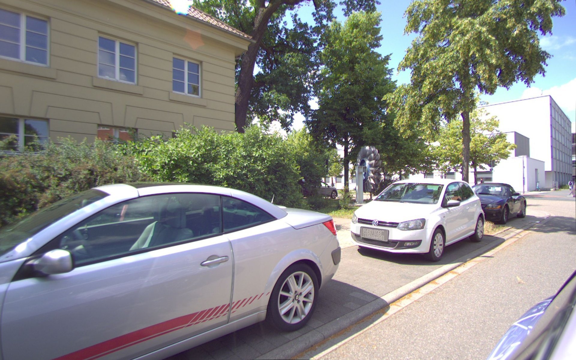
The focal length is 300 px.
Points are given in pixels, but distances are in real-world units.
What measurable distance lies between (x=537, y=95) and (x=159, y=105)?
65.4m

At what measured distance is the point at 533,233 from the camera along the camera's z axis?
26.5 feet

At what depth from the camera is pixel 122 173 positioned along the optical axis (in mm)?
5773

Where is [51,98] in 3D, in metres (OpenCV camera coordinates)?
(-7.38, -2.39, 9.44)

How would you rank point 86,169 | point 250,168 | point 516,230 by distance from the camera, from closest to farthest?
point 86,169
point 250,168
point 516,230

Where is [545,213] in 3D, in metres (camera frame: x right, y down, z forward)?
(10.64, 1.45, 12.12)

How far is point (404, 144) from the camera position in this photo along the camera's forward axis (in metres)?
17.8

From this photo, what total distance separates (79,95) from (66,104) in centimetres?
50

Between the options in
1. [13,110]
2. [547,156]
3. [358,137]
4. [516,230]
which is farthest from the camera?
[547,156]

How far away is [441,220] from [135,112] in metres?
10.6

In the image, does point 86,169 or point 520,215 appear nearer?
point 86,169

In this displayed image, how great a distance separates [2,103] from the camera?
869cm

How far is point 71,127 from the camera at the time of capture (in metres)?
9.77

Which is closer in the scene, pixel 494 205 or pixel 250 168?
pixel 250 168

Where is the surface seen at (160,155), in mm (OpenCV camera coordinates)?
(-2987, -488, 7224)

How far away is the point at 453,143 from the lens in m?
26.1

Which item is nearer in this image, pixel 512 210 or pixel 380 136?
pixel 512 210

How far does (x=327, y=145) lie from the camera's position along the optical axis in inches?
972

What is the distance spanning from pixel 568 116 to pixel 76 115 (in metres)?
90.2

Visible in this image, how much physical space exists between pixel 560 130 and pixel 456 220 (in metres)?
73.8

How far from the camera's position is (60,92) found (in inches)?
378

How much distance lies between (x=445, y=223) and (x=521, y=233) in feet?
14.1

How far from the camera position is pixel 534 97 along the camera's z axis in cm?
5300
